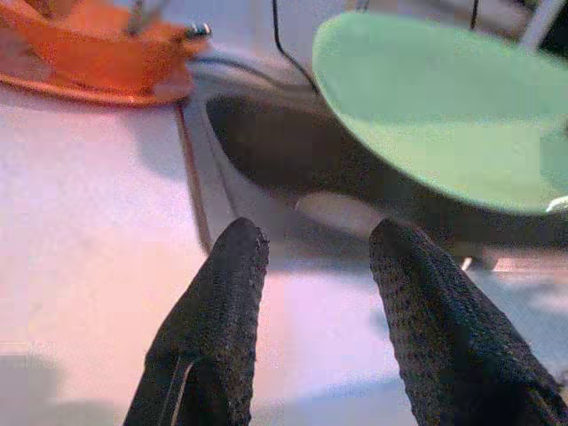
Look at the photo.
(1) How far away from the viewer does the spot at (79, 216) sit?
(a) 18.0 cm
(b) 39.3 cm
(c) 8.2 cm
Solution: (a)
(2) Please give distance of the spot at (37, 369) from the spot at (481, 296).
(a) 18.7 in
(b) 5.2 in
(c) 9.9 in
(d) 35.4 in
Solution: (b)
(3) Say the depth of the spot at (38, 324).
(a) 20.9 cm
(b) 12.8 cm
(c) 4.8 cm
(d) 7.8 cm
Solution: (b)
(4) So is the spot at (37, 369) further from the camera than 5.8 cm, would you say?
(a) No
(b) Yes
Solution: (b)
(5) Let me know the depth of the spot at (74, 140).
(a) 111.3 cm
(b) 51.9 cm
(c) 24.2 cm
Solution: (c)
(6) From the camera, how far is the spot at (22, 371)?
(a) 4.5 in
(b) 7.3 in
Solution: (a)
